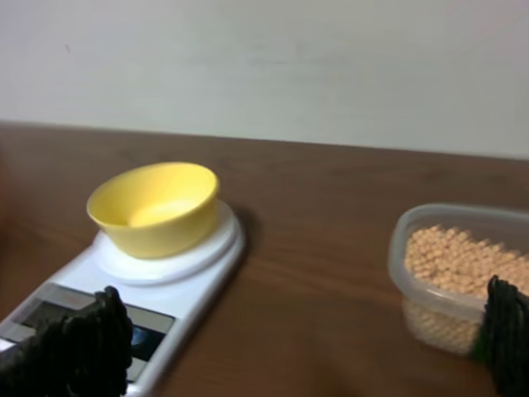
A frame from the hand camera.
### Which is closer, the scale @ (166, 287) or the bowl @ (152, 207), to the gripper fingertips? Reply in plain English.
For the scale versus the bowl @ (152, 207), the item nearer the tool tip is the scale.

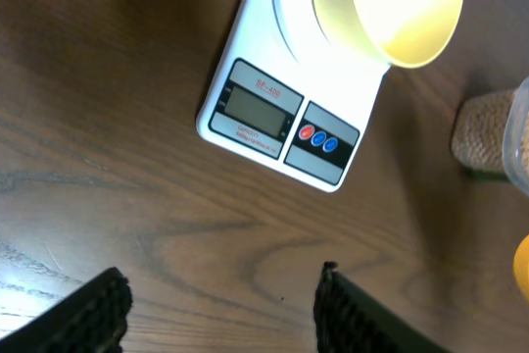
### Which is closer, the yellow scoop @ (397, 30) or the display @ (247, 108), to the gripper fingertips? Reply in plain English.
For the yellow scoop @ (397, 30) versus the display @ (247, 108), the item nearer the tool tip is the display.

